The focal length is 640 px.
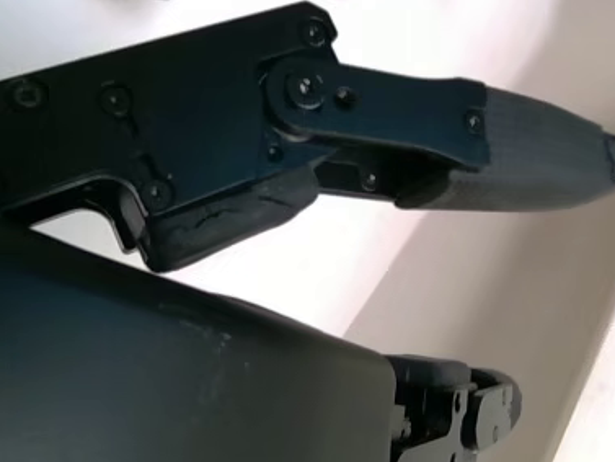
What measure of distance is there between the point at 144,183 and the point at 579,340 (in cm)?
82.8

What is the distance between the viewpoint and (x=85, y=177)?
78mm

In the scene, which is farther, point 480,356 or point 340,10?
point 480,356

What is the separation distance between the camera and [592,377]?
644mm

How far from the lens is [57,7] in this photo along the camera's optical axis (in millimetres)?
217

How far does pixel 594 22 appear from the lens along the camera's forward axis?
105.8 centimetres

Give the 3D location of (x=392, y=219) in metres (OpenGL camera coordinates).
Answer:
(0.087, 0.012, -0.649)

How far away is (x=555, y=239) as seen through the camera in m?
0.880

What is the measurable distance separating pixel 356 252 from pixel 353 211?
0.226ft

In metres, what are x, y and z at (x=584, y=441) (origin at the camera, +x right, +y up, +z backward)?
(0.268, -0.203, -0.613)

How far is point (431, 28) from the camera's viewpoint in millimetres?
495

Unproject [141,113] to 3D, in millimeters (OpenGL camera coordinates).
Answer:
(-21, 15, -81)

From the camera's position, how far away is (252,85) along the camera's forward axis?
0.087m

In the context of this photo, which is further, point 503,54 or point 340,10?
point 503,54

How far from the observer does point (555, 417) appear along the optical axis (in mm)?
764

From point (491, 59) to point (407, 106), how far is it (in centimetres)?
63.3

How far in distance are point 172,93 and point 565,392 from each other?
801 mm

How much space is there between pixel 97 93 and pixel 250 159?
0.068 feet

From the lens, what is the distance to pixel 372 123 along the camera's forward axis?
92 millimetres
